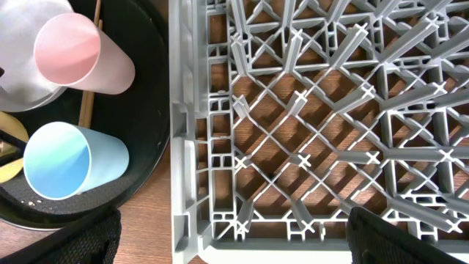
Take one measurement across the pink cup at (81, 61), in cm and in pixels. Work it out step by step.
Physical size ≈ 7.1 cm
Edges: (59, 85), (106, 35)
Size in the image = sqrt((106 - 59)^2 + (85 - 35)^2) = 69 px
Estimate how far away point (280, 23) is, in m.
0.282
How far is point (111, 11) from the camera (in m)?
0.333
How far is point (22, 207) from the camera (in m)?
0.327
